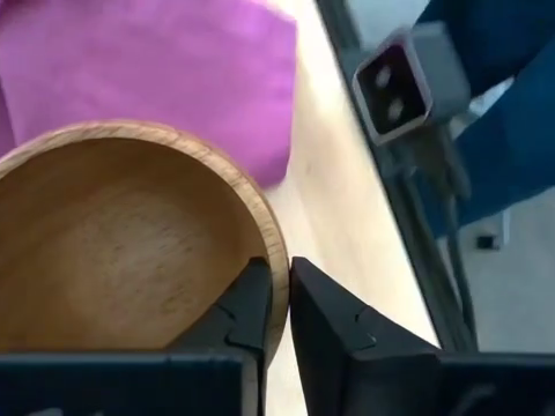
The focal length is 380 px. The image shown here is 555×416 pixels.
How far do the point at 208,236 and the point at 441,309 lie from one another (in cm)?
16.6

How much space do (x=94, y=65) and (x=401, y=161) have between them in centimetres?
17.8

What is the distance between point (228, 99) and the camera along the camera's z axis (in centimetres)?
19.6

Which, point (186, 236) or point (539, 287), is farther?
point (539, 287)

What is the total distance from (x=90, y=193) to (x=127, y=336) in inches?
2.01

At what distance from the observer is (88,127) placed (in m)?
0.094

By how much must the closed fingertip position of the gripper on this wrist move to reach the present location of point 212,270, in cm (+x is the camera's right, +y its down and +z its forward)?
(-2.5, 0.2, 2.2)

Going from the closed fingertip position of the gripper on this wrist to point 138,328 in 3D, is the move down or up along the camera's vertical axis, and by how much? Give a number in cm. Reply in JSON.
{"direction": "down", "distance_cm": 2.2}

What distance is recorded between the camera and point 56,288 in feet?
0.394

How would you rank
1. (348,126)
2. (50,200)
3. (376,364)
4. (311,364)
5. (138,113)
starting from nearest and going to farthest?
(376,364)
(311,364)
(50,200)
(138,113)
(348,126)

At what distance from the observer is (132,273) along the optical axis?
5.07 inches

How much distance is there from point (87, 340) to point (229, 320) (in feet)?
0.270

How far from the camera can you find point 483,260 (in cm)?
128.0

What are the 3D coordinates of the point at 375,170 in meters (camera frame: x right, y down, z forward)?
(0.058, -0.023, 0.231)

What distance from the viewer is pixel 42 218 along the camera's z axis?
11.5 cm

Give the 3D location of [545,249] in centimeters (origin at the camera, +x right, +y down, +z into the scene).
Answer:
(94.0, 14.5, 137.7)

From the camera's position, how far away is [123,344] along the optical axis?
0.412 ft

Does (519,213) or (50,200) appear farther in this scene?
(519,213)

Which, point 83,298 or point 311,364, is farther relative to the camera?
point 83,298

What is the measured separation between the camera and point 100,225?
0.125 metres

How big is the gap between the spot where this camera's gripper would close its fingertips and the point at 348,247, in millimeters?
115

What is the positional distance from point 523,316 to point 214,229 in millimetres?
1486

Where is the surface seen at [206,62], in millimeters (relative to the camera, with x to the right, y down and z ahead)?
(-38, -77, 197)

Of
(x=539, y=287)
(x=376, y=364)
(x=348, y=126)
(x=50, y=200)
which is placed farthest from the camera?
(x=539, y=287)

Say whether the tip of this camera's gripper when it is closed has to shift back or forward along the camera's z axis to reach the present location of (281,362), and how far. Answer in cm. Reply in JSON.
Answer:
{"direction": "forward", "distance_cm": 8.5}

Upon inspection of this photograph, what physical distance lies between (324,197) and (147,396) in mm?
189

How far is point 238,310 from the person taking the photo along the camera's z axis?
7.2 cm
